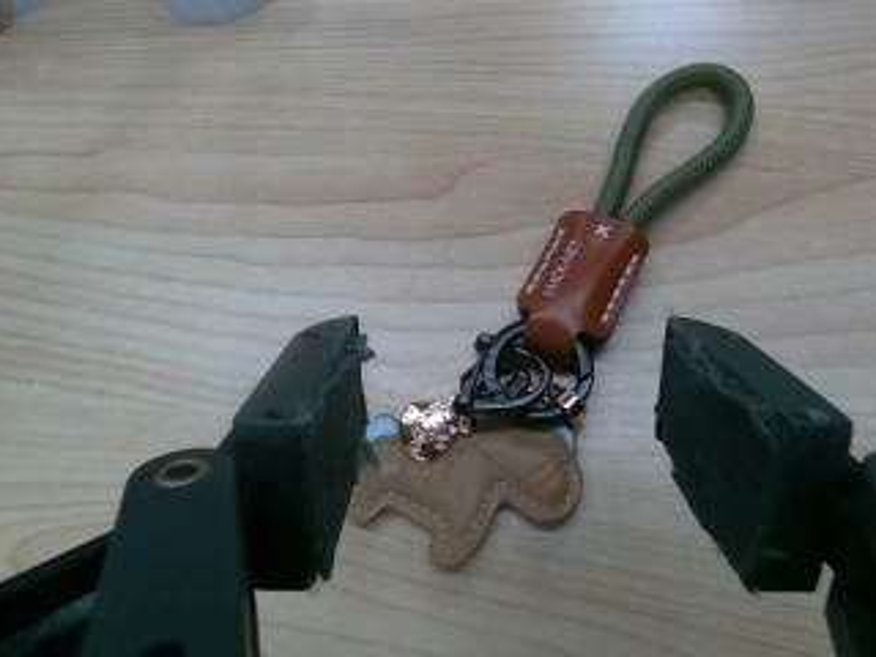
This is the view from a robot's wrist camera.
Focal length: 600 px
Operator: Would cropping away the right half of this picture keep the tan leather charm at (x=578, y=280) in view?
Options: no | yes
Robot: no
Operator: If the photo is revealed on screen with a downward wipe, which of the keychain or the tan leather charm shows up first?
Options: the keychain | the tan leather charm
Robot: the tan leather charm
Operator: To centre the tan leather charm by extending the frame, which side should I extend, right or left?
Options: left | right
Robot: right
